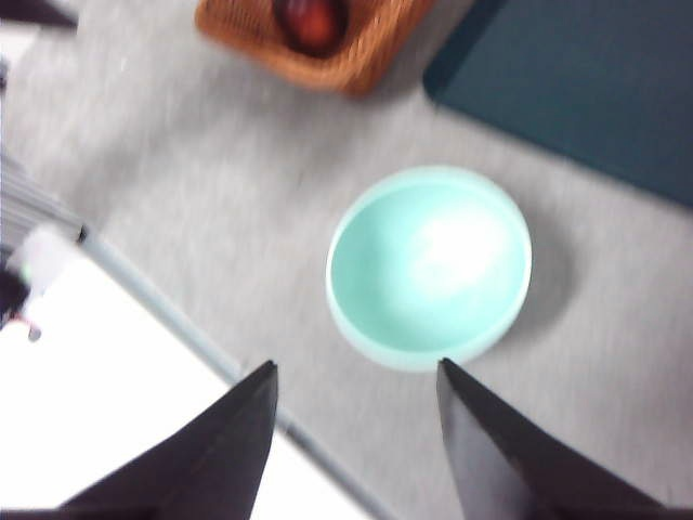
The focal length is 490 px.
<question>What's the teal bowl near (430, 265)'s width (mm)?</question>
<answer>Approximately 117 mm.</answer>
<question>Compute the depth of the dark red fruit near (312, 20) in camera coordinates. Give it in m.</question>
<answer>Around 0.391 m.</answer>
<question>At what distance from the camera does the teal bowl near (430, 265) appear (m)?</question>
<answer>The camera is 0.339 m from the teal bowl near (430, 265).</answer>
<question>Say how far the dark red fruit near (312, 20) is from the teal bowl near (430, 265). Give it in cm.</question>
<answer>Straight line: 22.0 cm.</answer>
